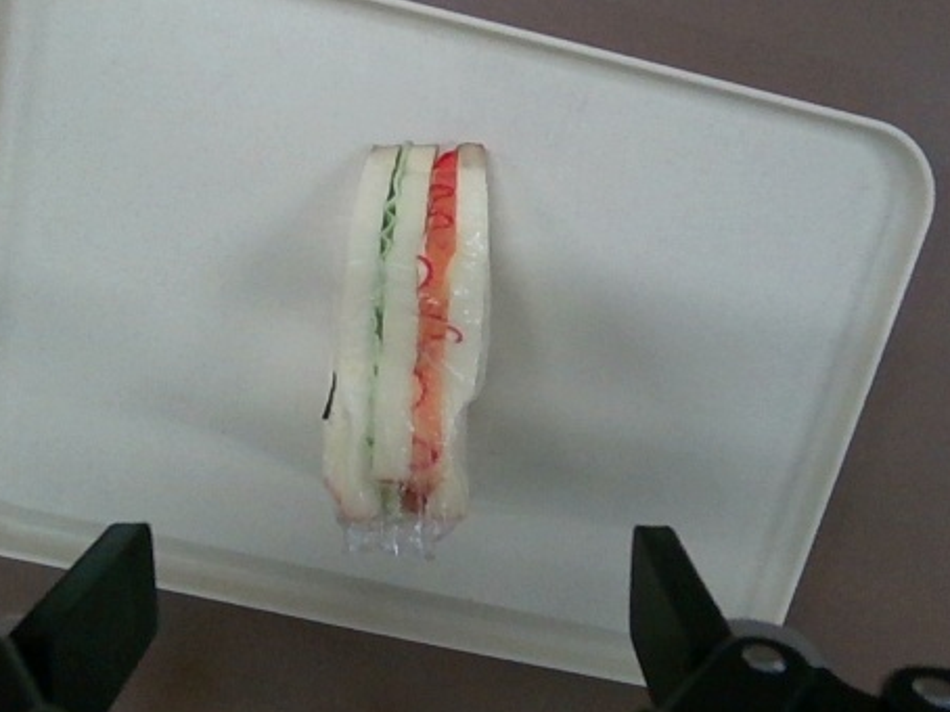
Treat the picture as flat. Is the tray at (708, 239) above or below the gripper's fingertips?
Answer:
Above.
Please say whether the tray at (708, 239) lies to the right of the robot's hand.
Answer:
Yes.
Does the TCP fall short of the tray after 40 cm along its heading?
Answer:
No.
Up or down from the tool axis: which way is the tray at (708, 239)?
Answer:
Up.
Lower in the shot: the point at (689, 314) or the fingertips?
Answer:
The fingertips.
